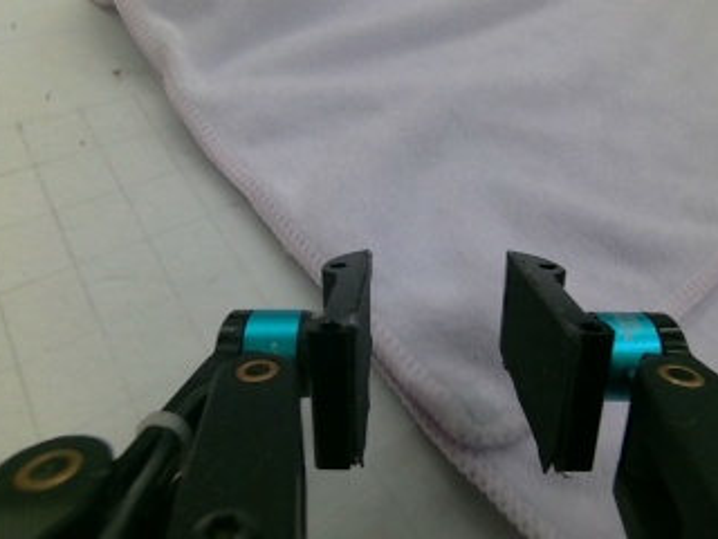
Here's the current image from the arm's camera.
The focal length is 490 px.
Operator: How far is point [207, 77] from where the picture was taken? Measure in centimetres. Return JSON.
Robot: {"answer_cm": 20.1}
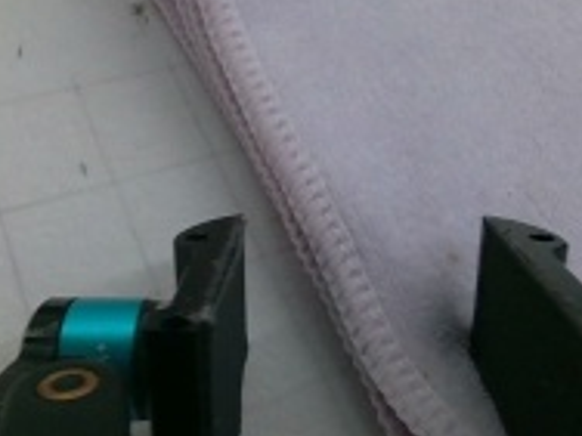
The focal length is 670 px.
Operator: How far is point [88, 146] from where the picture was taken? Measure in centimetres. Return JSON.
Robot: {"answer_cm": 12.4}
